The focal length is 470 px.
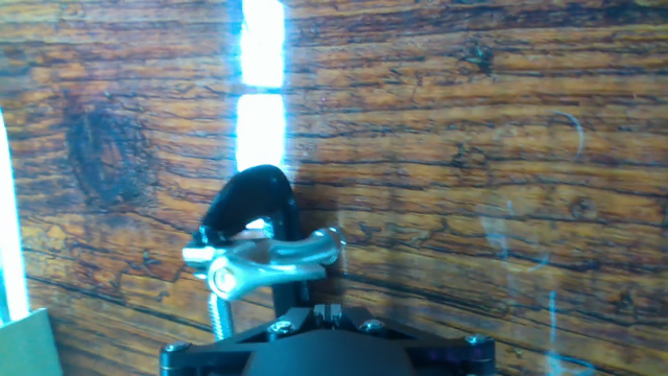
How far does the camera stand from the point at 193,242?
0.321m

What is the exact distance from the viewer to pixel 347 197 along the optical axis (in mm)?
420

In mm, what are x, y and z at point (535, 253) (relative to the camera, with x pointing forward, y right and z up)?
(369, 155, -54)

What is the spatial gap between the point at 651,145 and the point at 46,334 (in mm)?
674

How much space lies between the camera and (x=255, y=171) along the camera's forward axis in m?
0.376

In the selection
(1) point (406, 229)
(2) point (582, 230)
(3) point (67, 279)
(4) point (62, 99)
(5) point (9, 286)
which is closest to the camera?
(2) point (582, 230)

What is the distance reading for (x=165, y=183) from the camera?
49.0 cm

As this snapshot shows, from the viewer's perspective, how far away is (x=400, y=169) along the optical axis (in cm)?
39.8

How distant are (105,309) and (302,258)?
0.371 meters

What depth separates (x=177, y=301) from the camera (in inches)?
20.18

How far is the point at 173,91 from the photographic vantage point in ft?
1.533

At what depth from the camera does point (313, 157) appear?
42.5cm

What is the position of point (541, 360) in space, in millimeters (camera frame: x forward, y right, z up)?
(382, 164, -142)

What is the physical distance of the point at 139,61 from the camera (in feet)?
1.562

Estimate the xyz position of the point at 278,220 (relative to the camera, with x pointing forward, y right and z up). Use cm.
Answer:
(39.9, -5.0, -3.1)

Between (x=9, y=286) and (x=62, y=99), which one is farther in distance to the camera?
(x=9, y=286)

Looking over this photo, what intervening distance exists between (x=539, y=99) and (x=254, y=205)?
227mm

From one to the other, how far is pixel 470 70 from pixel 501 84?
26 millimetres

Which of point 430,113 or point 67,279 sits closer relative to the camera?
point 430,113

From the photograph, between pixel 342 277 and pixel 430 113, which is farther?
pixel 342 277

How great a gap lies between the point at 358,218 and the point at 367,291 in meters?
0.068

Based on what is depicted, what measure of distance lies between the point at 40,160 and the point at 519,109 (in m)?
0.521

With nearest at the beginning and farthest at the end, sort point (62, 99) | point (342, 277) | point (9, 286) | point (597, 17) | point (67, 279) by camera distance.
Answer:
point (597, 17), point (342, 277), point (62, 99), point (67, 279), point (9, 286)
